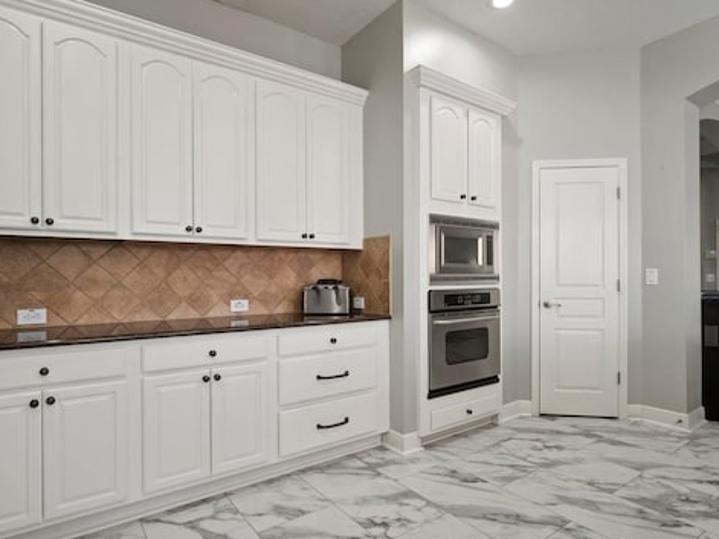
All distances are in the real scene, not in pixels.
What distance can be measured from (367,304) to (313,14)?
2.11 metres

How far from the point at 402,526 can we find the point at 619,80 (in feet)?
12.5

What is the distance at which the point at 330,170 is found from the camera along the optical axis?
11.3 ft

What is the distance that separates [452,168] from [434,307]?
3.34 feet

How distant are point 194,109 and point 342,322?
1548mm

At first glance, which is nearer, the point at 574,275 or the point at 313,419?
the point at 313,419

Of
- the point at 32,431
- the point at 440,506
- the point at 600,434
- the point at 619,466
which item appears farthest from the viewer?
the point at 600,434

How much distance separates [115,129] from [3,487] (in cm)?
174

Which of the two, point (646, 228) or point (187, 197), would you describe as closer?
point (187, 197)

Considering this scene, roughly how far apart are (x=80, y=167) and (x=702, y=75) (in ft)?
13.9

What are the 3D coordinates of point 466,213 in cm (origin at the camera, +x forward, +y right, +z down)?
(362, 80, -42)

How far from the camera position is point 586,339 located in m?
4.03

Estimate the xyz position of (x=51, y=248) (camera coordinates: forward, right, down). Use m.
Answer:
(2.69, -1.68, -0.11)

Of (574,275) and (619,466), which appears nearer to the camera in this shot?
(619,466)

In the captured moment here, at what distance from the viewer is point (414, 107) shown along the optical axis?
330 cm

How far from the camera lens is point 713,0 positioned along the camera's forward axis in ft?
10.9

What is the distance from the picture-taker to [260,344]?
277cm

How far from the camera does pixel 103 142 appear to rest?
2.56 meters

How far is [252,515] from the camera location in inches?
95.3

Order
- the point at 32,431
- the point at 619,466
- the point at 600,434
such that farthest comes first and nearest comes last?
the point at 600,434 → the point at 619,466 → the point at 32,431

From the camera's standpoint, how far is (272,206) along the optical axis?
3168 mm

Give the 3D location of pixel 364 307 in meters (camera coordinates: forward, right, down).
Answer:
(3.59, 0.04, 0.28)

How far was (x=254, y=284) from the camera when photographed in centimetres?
342
